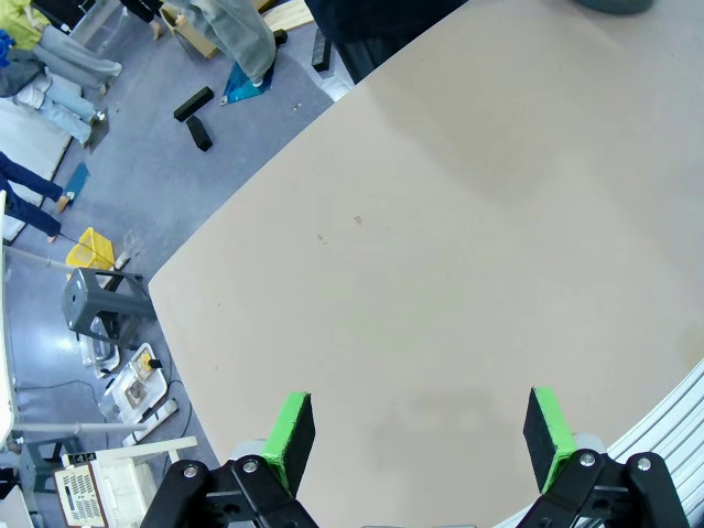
Which one is closer to the lens, pixel (x=464, y=314) or pixel (x=110, y=260), in this image?
Answer:
pixel (x=464, y=314)
Which is the more faraway one, pixel (x=77, y=388) or pixel (x=488, y=216)?
Answer:
pixel (x=77, y=388)
Estimate how far from the lens pixel (x=55, y=40) is.
Answer:
~2.12 metres
Quick one: depth of pixel (x=136, y=186)?
Answer:
~2.26 metres
Report the depth value at pixel (x=419, y=161).
Answer:
~0.50 metres
distance pixel (x=419, y=161) and pixel (x=488, y=216)
Answer:
~0.12 metres
What's the length of the vector from pixel (x=77, y=388) to pixel (x=464, y=314)?
Answer:
~2.71 metres
